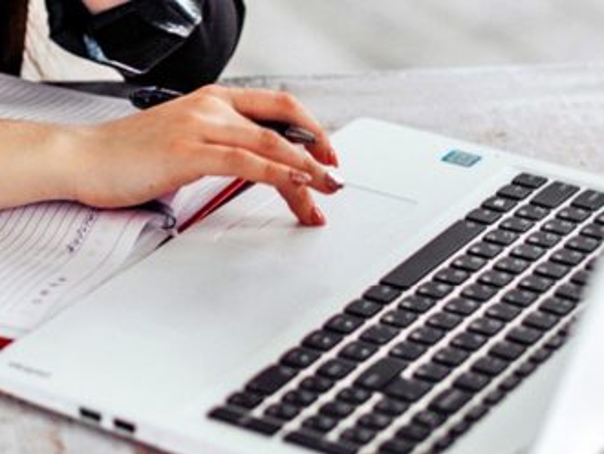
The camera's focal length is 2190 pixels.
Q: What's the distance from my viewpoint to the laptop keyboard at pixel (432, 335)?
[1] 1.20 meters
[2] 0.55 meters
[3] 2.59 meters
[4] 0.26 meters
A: 1
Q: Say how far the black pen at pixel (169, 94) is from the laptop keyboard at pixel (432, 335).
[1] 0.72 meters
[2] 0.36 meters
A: 2
